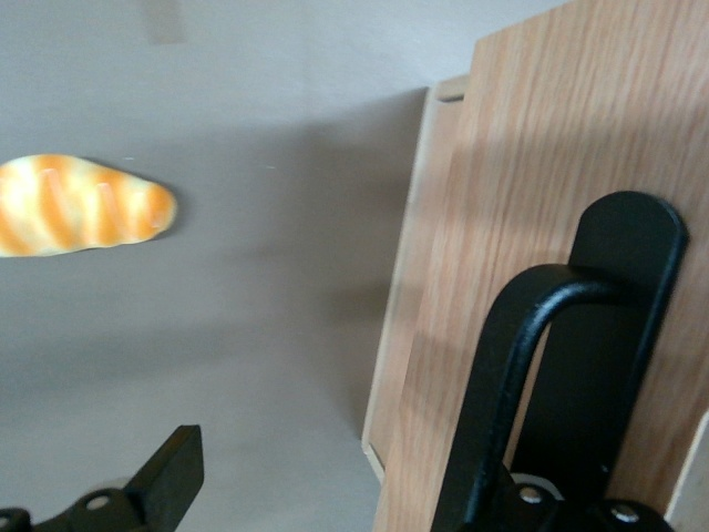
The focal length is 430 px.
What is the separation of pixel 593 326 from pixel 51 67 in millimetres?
332

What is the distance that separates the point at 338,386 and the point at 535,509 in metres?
0.311

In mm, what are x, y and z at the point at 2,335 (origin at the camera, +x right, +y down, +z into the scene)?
(-249, 44, 300)

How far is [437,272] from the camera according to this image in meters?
0.210

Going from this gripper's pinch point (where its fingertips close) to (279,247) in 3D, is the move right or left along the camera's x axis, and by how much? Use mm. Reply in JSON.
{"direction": "left", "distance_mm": 51}

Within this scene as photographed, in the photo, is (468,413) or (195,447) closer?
(468,413)

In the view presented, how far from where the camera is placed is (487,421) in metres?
0.110

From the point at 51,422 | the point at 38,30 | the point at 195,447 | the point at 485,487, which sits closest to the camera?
the point at 485,487

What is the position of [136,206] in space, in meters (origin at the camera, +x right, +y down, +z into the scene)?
(-0.144, -0.043, 0.279)

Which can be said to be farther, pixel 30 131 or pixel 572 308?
pixel 30 131

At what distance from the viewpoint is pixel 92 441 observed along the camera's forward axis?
0.339 meters

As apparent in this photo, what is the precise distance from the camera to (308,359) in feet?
1.246

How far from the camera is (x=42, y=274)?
298 millimetres

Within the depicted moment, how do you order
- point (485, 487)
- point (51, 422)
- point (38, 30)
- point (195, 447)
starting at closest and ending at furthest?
point (485, 487), point (195, 447), point (38, 30), point (51, 422)

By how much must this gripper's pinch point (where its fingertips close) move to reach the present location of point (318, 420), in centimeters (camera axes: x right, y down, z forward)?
(-2.5, 8.6, 23.7)

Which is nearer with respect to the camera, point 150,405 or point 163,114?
point 163,114

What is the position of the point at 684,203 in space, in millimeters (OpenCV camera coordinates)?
(84, -18, 110)

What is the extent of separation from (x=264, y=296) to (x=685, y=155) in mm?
294

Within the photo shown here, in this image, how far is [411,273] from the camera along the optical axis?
358 mm

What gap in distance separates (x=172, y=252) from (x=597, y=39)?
0.289 meters

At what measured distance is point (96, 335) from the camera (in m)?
0.319

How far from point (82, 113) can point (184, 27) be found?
0.088 metres

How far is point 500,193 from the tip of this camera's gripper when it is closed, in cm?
11.0

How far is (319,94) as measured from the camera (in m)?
0.324

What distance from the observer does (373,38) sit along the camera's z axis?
32.6cm

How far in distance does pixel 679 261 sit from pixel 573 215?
1.46 inches

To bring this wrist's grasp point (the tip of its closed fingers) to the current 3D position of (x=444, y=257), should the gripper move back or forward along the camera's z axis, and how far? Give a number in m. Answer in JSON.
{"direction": "forward", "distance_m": 0.042}
